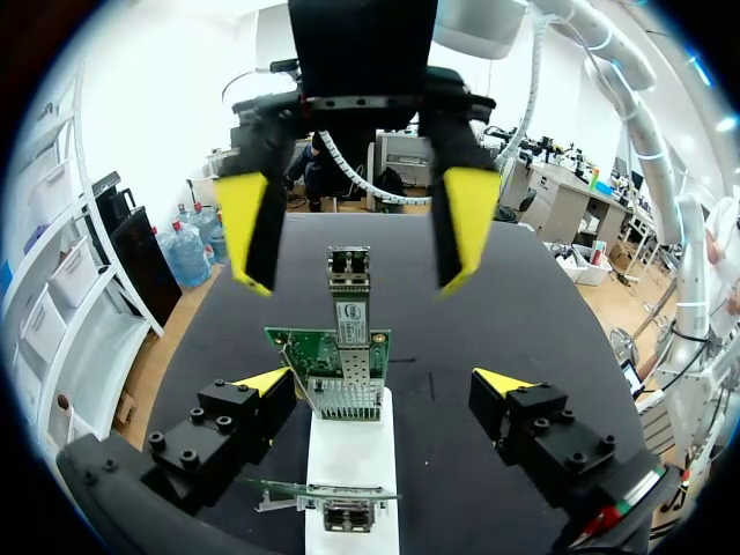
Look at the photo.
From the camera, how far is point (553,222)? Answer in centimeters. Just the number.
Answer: 151.3
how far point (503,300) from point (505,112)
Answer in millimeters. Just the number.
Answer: 2836
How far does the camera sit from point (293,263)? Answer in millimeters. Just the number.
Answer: 401
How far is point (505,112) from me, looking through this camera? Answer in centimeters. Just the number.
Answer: 199.6
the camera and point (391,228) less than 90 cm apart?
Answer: Yes.
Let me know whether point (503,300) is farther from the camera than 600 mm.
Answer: No.
